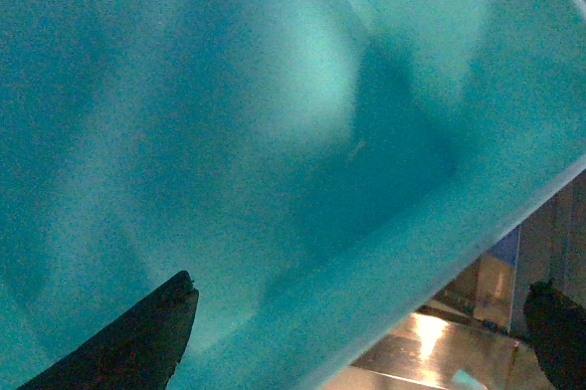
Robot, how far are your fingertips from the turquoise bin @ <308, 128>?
4.7 inches
